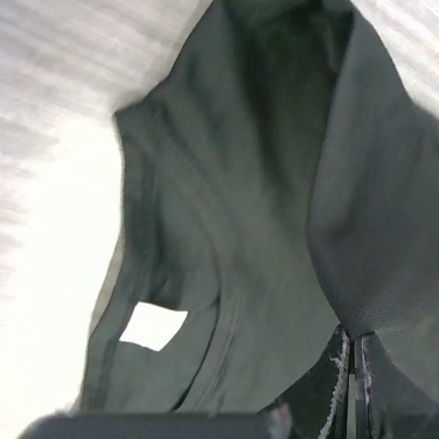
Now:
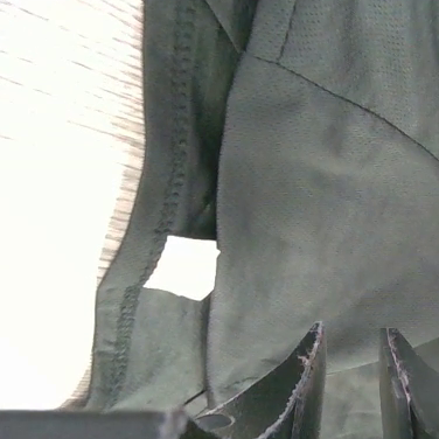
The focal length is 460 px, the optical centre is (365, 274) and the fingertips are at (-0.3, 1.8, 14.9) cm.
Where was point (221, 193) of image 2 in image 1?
[179, 277]
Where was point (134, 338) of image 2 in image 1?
[113, 375]
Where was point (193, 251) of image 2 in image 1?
[155, 313]
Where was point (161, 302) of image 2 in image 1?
[132, 350]
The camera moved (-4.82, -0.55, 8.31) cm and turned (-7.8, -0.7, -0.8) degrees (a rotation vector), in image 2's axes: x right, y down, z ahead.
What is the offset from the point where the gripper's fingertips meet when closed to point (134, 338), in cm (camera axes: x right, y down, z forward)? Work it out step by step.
In image 1: (113, 375)
Lens distortion: small
Without the rotation = (113, 375) rotated by (7.8, 0.7, 0.8) degrees = (124, 307)
Disparity in y = 307 - 338 = -31 px
Pixels from centre = 307 - 274 = 33 px
Depth = (focal length * move down - pixels from centre * move ahead) / disparity = (460 * (-0.55) - 33 * 8.31) / (-31) = (-253 - 274.23) / (-31) = -527.23 / (-31) = 17.0 cm
Right of the camera = (x - centre x) * depth / focal length = (134 - 365) * 17.0 / 460 = -8.5 cm
Down from the camera = (y - centre y) * depth / focal length = (338 - 274) * 17.0 / 460 = 2.4 cm
From the fingertips = (right, down, depth) - fingertips = (-8.5, 2.4, 17.0) - (-0.3, 1.8, 14.9) = (-8.2, 0.6, 2.1) cm
Between the fingers? no
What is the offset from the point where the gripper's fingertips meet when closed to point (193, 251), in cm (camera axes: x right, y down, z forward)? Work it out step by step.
In image 1: (155, 313)
Lens distortion: small
Without the rotation = (155, 313) rotated by (7.8, 0.7, 0.8) degrees = (162, 247)
Disparity in x = 162 - 193 = -31 px
Pixels from centre = 162 - 365 = -203 px
Depth = (focal length * move right - pixels from centre * move ahead) / disparity = (460 * (-4.82) - (-203) * 8.31) / (-31) = (-2217.2 - (-1686.93)) / (-31) = -530.27 / (-31) = 17.1 cm
Right of the camera = (x - centre x) * depth / focal length = (193 - 365) * 17.1 / 460 = -6.4 cm
Down from the camera = (y - centre y) * depth / focal length = (251 - 274) * 17.1 / 460 = -0.9 cm
From the fingertips = (right, down, depth) - fingertips = (-6.4, -0.9, 17.1) - (-0.3, 1.8, 14.9) = (-6.1, -2.7, 2.2) cm
Between the fingers? no
